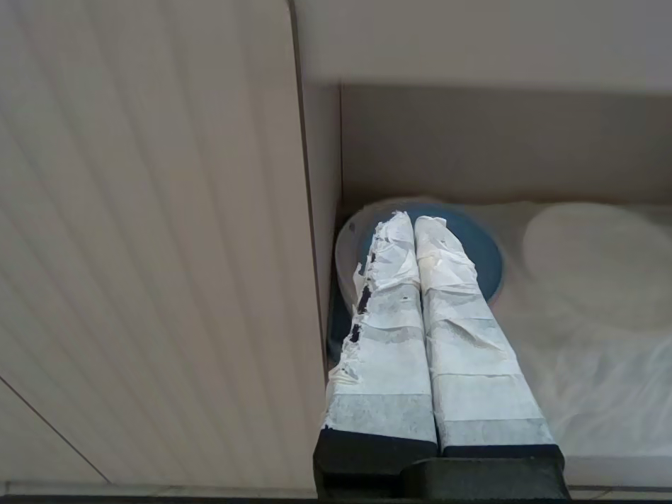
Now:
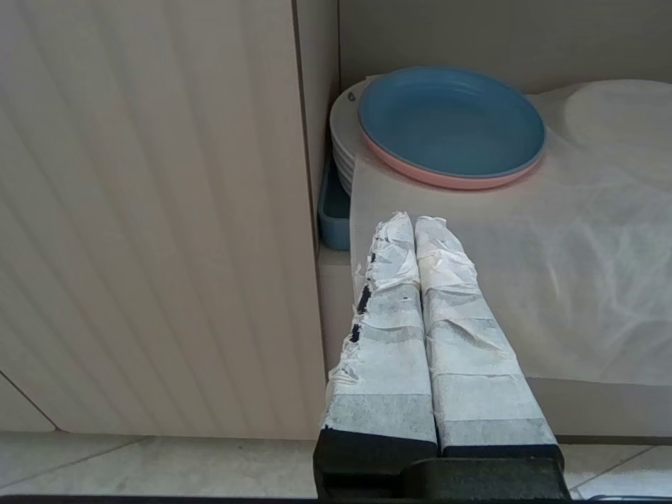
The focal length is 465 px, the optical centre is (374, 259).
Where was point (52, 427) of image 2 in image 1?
[101, 477]
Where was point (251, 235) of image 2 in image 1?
[276, 366]
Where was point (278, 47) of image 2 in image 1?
[301, 274]
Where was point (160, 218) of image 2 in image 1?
[209, 356]
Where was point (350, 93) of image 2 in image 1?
[351, 223]
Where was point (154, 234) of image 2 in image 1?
[203, 365]
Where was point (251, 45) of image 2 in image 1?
[282, 272]
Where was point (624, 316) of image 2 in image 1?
[563, 410]
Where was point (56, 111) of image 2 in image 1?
[143, 302]
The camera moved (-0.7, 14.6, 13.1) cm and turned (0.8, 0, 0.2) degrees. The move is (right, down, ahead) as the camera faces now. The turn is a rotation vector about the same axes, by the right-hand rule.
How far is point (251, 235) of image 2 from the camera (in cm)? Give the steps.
In image 1: (276, 366)
Lens distortion: small
Corrected for the turn = (276, 366) rotated by (-0.8, 0, -0.2) degrees = (276, 373)
Disparity in y = 373 − 235 = 138 px
Pixels from centre = 373 − 259 = 114 px
Depth = (focal length × move down − pixels from centre × move ahead) ÷ disparity = (465 × 14.6 − 114 × 13.1) ÷ 138 = (6789 − 1493.4) ÷ 138 = 5295.6 ÷ 138 = 38.4 cm
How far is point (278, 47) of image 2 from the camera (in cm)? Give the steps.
In image 1: (301, 274)
Lens distortion: small
Corrected for the turn = (301, 274) rotated by (-0.8, 0, -0.2) degrees = (301, 281)
Disparity in y = 281 − 47 = 234 px
Pixels from centre = 281 − 259 = 22 px
Depth = (focal length × move down − pixels from centre × move ahead) ÷ disparity = (465 × 14.6 − 22 × 13.1) ÷ 234 = (6789 − 288.2) ÷ 234 = 6500.8 ÷ 234 = 27.8 cm
